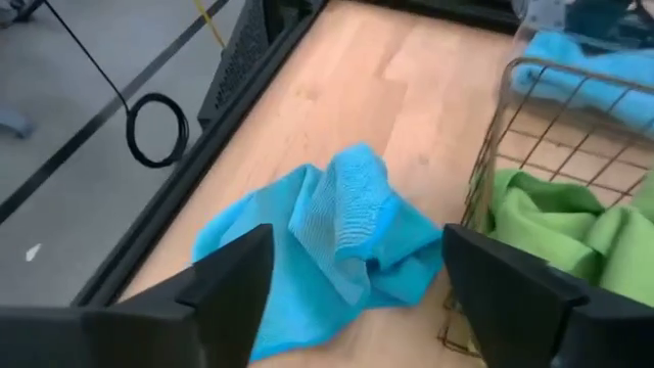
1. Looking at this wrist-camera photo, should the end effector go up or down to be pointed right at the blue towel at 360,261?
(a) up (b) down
b
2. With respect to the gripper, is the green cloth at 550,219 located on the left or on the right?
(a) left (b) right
b
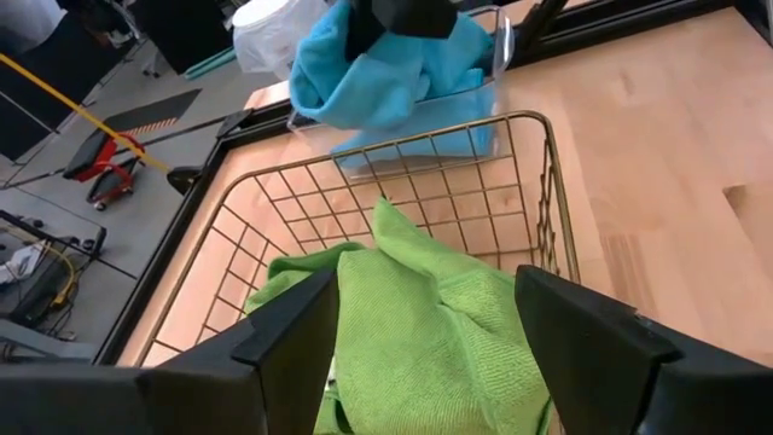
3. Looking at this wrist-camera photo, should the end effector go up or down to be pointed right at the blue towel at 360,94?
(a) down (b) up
b
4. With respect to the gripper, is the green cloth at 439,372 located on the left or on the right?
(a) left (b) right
b
